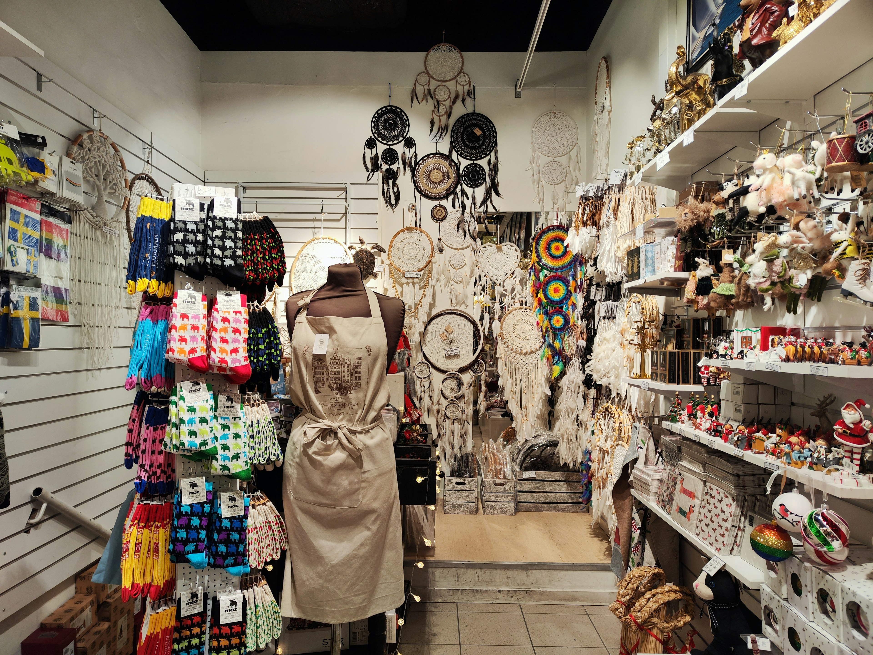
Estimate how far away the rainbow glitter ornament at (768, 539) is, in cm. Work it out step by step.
Edges: (749, 541), (792, 541)
Real size ≈ 11.9 cm
Size in the image = 792 − 749 = 43 px
Focal length ≈ 550 px
Depth = focal length × real size / size in the image = 550 × 11.9 / 43 = 152.2 cm
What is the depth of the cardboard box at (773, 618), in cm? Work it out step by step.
Edges: (762, 584), (782, 651)
Real size ≈ 20.8 cm
Size in the image = √((782 − 762)² + (651 − 584)²) = 70 px
Depth = focal length × real size / size in the image = 550 × 20.8 / 70 = 163.4 cm
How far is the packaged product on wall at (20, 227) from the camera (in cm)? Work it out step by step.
Edges: (20, 193), (19, 272)
Real size ≈ 35.7 cm
Size in the image = √((20 − 19)² + (272 − 193)²) = 79 px
Depth = focal length × real size / size in the image = 550 × 35.7 / 79 = 248.5 cm
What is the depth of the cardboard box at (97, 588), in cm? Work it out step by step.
Edges: (75, 592), (118, 584)
Real size ≈ 23.4 cm
Size in the image = √((118 − 75)² + (592 − 584)²) = 44 px
Depth = focal length × real size / size in the image = 550 × 23.4 / 44 = 292.5 cm
